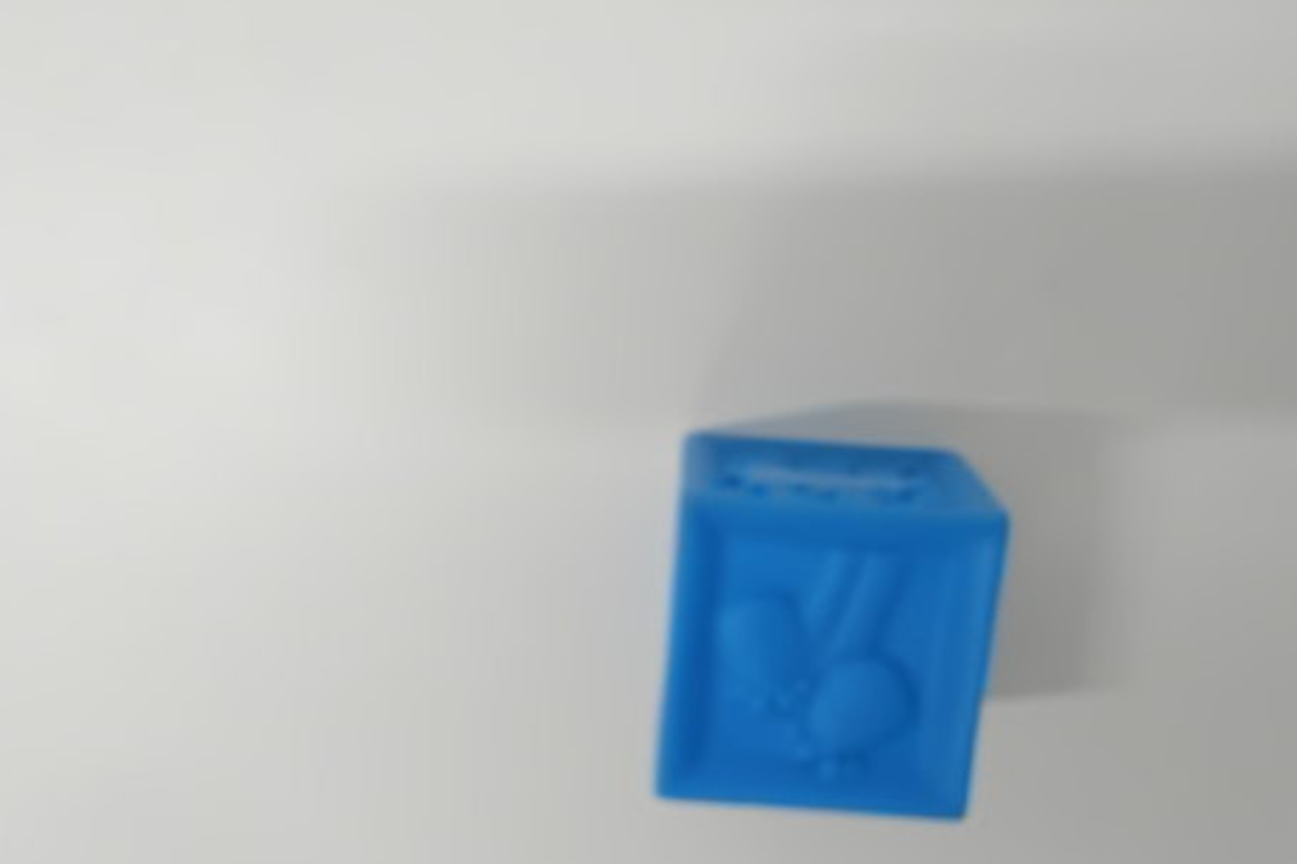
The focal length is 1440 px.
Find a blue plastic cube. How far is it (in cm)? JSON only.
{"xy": [839, 566], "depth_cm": 23.6}
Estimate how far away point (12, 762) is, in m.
0.29
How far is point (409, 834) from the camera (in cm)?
30.0
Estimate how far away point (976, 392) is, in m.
0.28
